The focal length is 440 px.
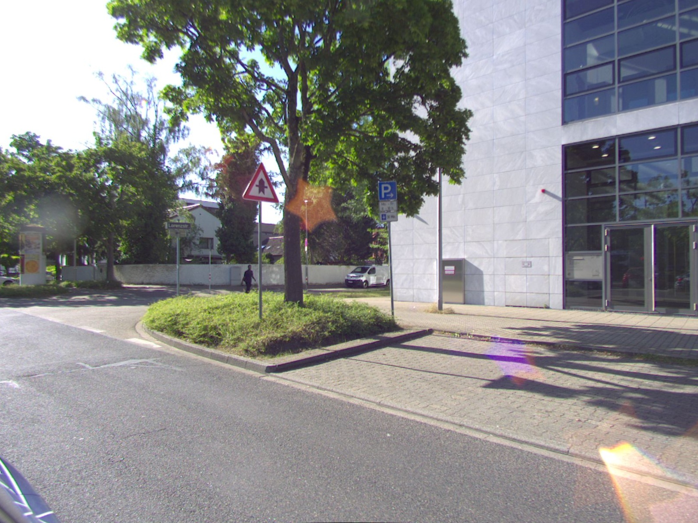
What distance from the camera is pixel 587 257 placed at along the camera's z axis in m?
13.5

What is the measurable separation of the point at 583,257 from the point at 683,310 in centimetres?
288

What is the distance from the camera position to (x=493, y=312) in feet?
42.4

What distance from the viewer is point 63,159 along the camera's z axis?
27.0 m

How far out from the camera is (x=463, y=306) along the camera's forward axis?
15.6 m

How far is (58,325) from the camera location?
11.6 metres

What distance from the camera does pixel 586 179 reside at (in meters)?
19.6

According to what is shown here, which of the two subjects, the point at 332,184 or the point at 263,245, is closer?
the point at 332,184

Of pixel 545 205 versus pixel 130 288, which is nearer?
pixel 545 205

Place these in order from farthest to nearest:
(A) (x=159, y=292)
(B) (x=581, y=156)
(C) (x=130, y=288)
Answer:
(C) (x=130, y=288) > (A) (x=159, y=292) > (B) (x=581, y=156)

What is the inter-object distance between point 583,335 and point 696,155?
730 cm

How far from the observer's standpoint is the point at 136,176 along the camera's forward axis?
1052 inches

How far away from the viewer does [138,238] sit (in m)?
34.8

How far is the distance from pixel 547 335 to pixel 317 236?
3281 cm

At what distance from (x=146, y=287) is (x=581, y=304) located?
28438 mm

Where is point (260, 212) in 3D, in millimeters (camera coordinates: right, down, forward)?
(-7346, -3953, 36142)

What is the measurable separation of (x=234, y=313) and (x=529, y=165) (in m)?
11.0

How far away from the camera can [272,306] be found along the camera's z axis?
9148mm

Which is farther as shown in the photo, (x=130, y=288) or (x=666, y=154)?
(x=130, y=288)

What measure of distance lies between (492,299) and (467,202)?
11.8ft

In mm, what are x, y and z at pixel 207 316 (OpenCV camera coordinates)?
(-2878, 1081, 8916)

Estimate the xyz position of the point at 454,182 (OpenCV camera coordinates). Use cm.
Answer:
(242, -175, 993)

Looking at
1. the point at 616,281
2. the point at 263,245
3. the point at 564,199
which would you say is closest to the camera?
the point at 616,281
